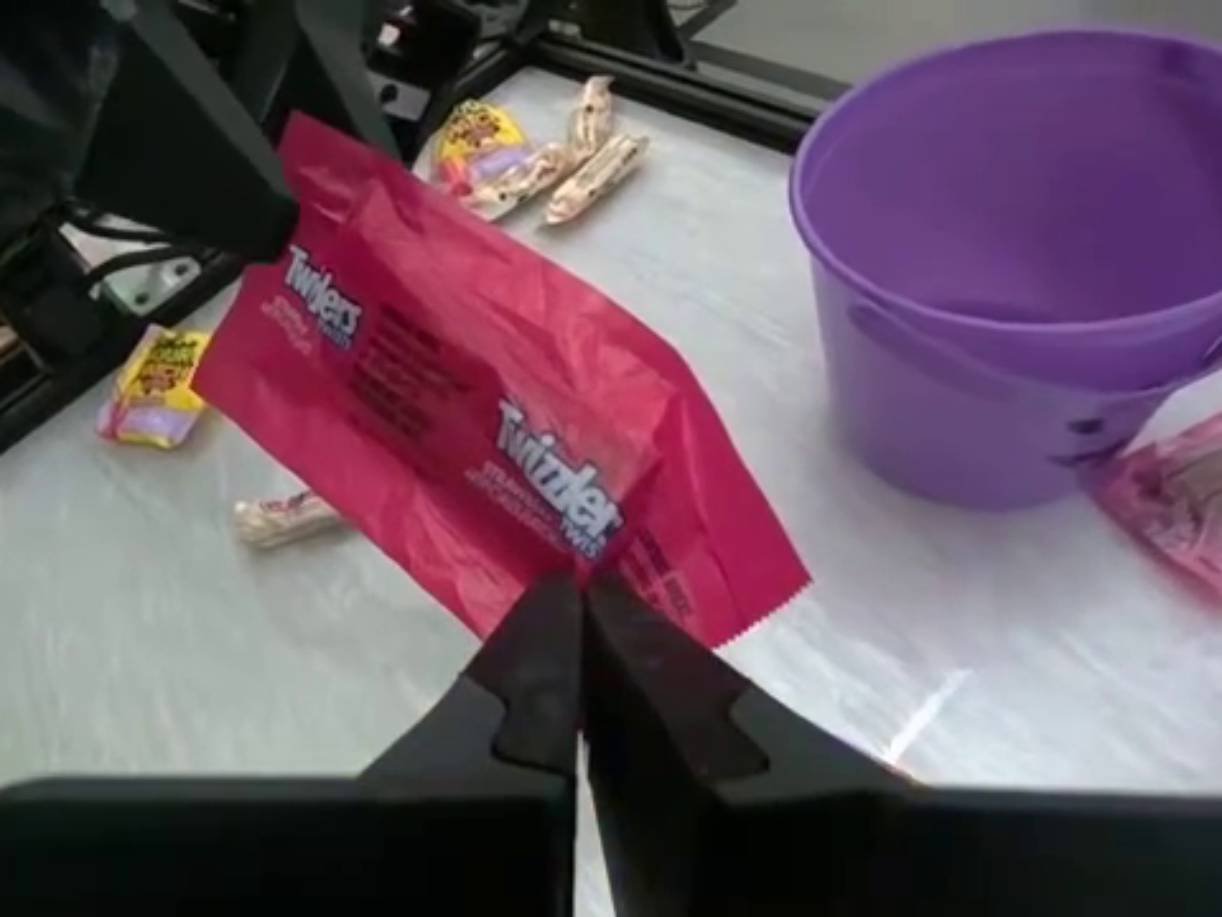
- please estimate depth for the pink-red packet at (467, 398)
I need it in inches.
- Roughly 4.7 inches.
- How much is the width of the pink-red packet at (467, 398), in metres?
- Roughly 0.051 metres.
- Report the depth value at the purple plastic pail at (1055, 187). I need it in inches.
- About 12.5 inches.
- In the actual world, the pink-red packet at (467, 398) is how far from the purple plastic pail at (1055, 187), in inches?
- Estimated: 12.3 inches.
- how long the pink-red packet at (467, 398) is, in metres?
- About 0.089 metres, I think.
